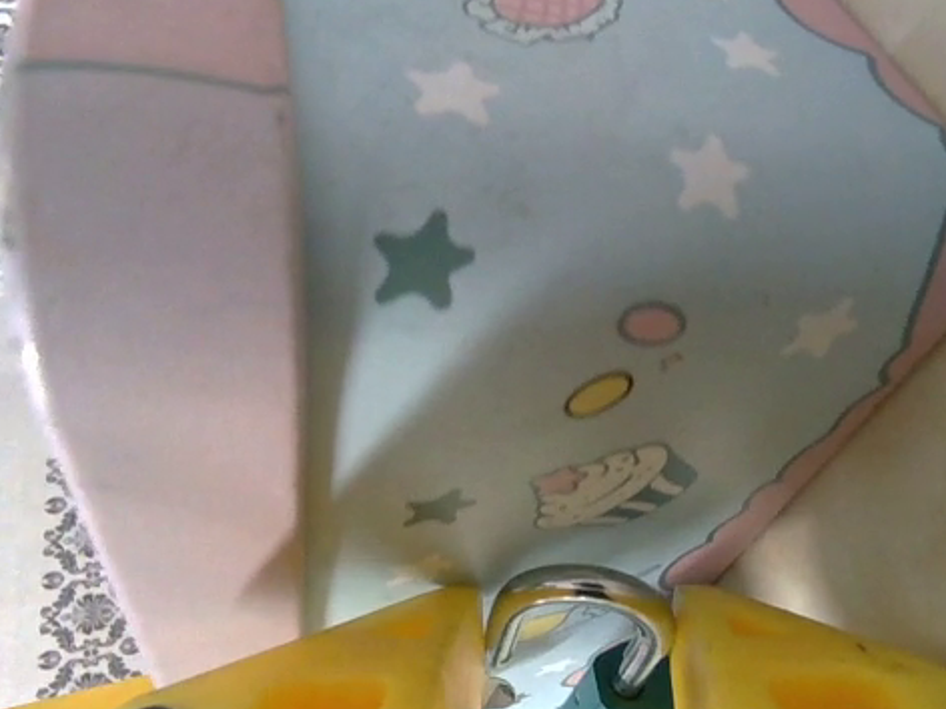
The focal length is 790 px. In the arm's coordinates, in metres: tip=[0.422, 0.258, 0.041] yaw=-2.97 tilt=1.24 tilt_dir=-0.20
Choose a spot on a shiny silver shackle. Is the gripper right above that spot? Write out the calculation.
Shiny silver shackle: at (536, 603)
Where the gripper would land: (578, 624)
Gap right in the picture ≈ 0.001 m
Gap up in the picture ≈ 0.004 m
Picture right, in the arm's axes = (cos(yaw), sin(yaw)) = (cos(-2.97), sin(-2.97)) = (-0.985, -0.171)
Picture up, in the arm's axes = (-sin(yaw), cos(yaw)) = (0.171, -0.985)
Move = gap right * picture right + gap up * picture up = 0.001 * (-0.985, -0.171) + 0.004 * (0.171, -0.985) = (0.000, -0.004) m
Goal = tip + move = (0.422, 0.258) + (0.000, -0.004) = (0.422, 0.254) m
Distance to move = sqrt(0.000^2 + (-0.004)^2) = 0.004 m
Lined up (within 0.02 m)? 0.004 < 0.02, so yes
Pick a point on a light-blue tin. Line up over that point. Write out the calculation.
Light-blue tin: at (536, 159)
Where the gripper would land: (578, 624)
Gap right in the picture ≈ 0.023 m (measured parallel to the ground, though from here the point appears left of the landing spot)
Gap up in the picture ≈ 0.051 m
Picture right, in the arm's axes = (cos(yaw), sin(yaw)) = (cos(-2.97), sin(-2.97)) = (-0.985, -0.171)
Picture up, in the arm's axes = (-sin(yaw), cos(yaw)) = (0.171, -0.985)
Move = gap right * picture right + gap up * picture up = 0.023 * (-0.985, -0.171) + 0.051 * (0.171, -0.985) = (-0.014, -0.054) m
Goal = tip + move = (0.422, 0.258) + (-0.014, -0.054) = (0.408, 0.204) m
Distance to move = sqrt((-0.014)^2 + (-0.054)^2) = 0.056 m
Lined up to begin with (within 0.02 m)? 0.056 >= 0.02, so no
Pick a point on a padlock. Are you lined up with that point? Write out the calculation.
Padlock: at (604, 699)
Where the gripper would land: (578, 624)
Gap right in the picture ≈ -0.012 m (measured parallel to the ground, though from here the point appears right of the landing spot)
Gap up in the picture ≈ -0.018 m
Picture right, in the arm's axes = (cos(yaw), sin(yaw)) = (cos(-2.97), sin(-2.97)) = (-0.985, -0.171)
Picture up, in the arm's axes = (-sin(yaw), cos(yaw)) = (0.171, -0.985)
Move = gap right * picture right + gap up * picture up = -0.012 * (-0.985, -0.171) + (-0.018) * (0.171, -0.985) = (0.009, 0.020) m
Goal = tip + move = (0.422, 0.258) + (0.009, 0.020) = (0.431, 0.278) m
Distance to move = sqrt(0.009^2 + 0.020^2) = 0.022 m
Lined up (within 0.02 m)? 0.022 >= 0.02, so no
